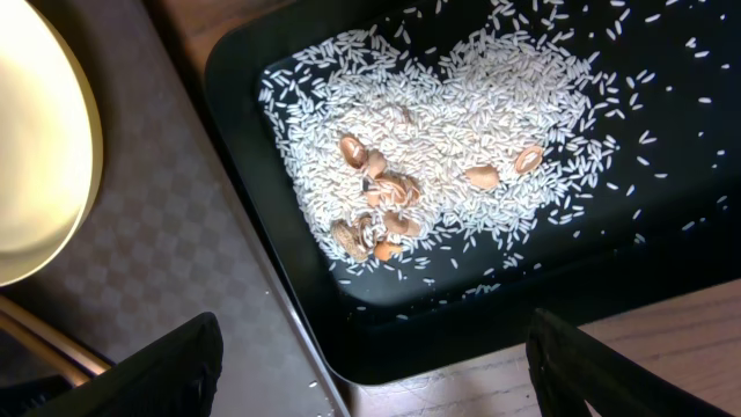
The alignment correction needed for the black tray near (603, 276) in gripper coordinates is 5in right and 2in down.
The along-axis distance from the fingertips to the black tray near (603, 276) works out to 4in.
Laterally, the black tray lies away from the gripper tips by 5in right.
